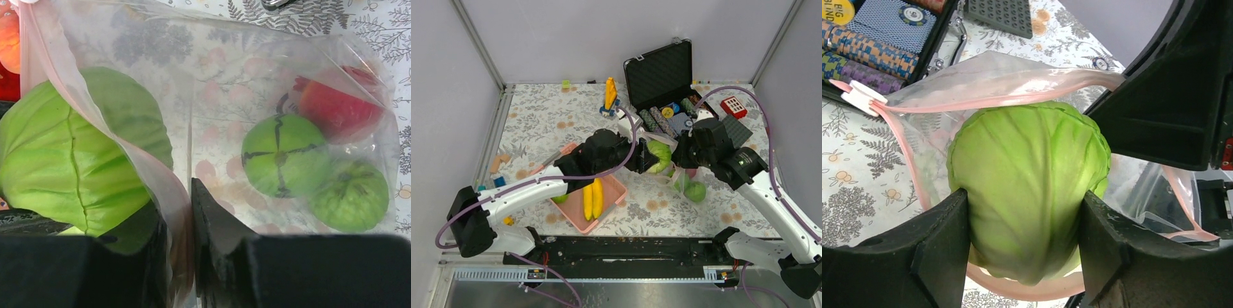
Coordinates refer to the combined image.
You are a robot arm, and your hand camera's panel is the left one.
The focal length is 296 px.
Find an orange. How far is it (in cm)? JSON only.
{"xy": [4, 41], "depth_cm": 38.4}
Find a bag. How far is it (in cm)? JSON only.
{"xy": [274, 82], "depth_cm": 32.9}
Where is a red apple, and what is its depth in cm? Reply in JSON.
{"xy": [339, 110], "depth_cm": 30.0}
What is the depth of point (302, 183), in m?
0.286
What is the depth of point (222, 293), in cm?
5.7
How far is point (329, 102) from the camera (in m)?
0.302
